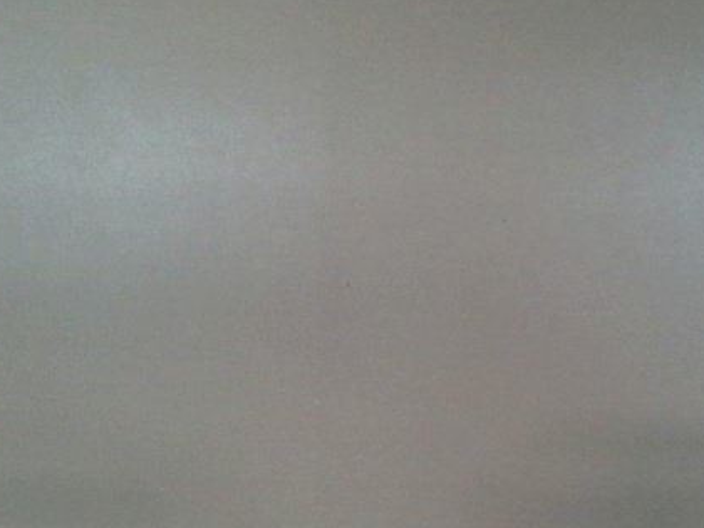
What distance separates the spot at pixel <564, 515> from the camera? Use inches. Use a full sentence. The spot at pixel <564, 515> is at a depth of 22.6 inches.
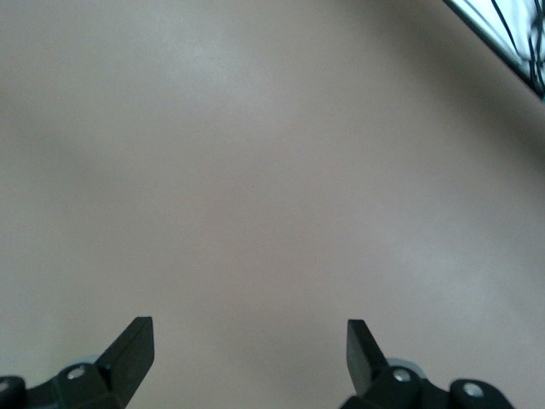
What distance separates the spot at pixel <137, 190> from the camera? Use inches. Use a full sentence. The spot at pixel <137, 190> is at a depth of 21.3 inches.
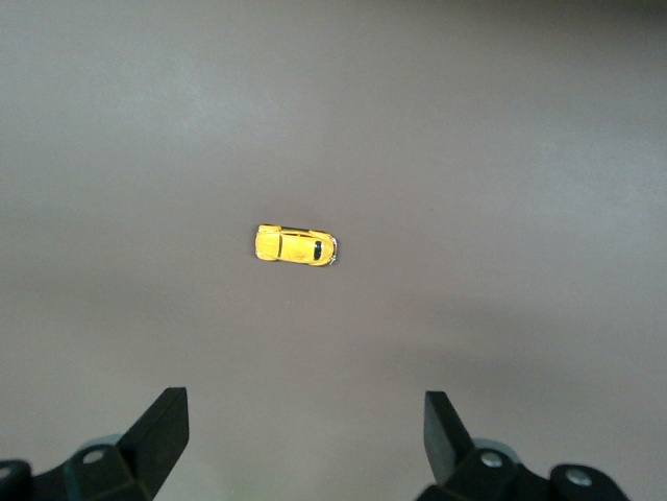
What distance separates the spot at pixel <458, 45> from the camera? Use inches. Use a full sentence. The spot at pixel <458, 45> is at a depth of 20.1 inches.
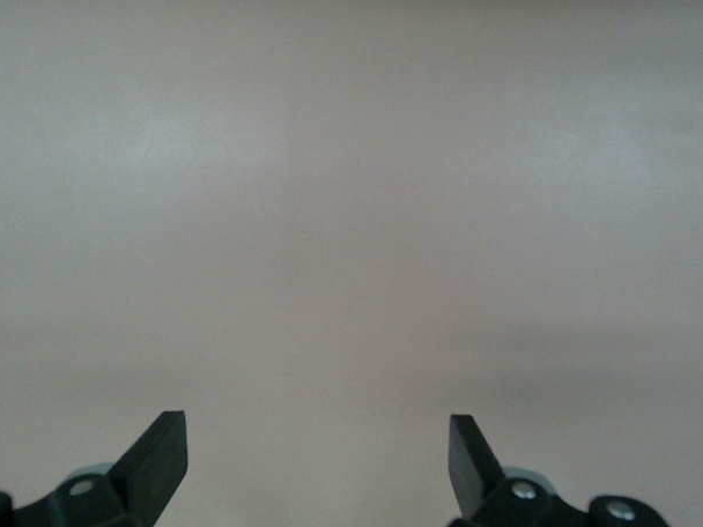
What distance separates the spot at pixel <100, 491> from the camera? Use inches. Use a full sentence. The spot at pixel <100, 491> is at a depth of 4.2 inches.
